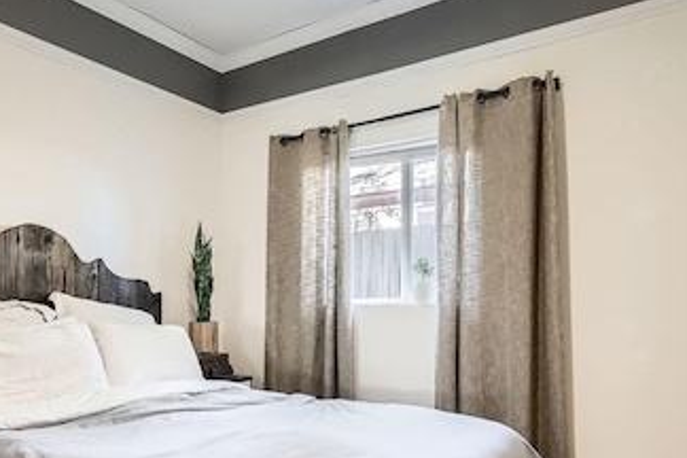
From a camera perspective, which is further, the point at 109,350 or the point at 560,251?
the point at 560,251

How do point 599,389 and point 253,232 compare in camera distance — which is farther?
point 253,232

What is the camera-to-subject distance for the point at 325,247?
3.63 metres

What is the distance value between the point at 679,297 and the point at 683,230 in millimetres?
299

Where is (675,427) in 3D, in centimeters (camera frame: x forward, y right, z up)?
(275, 143, -89)

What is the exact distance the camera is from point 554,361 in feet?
9.61

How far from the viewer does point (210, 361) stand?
3.40 metres

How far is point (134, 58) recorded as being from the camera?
141 inches

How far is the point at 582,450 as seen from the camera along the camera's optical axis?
2.88 meters

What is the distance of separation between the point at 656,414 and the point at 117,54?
3411 millimetres

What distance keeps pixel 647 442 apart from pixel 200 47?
137 inches

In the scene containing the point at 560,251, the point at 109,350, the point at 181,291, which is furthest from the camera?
the point at 181,291

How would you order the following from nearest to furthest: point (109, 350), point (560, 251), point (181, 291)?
point (109, 350) → point (560, 251) → point (181, 291)

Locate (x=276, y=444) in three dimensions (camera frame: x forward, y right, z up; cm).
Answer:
(175, -21, -68)

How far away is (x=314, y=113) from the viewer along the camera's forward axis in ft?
12.8

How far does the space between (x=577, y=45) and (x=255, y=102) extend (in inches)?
77.7

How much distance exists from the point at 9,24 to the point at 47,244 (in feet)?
3.70

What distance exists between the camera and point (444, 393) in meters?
3.11

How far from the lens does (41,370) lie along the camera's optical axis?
2137 mm

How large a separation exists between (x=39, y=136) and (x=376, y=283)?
210 centimetres

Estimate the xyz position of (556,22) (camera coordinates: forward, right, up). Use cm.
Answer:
(322, 100, 98)

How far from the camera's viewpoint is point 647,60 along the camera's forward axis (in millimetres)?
3030

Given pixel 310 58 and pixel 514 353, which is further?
pixel 310 58
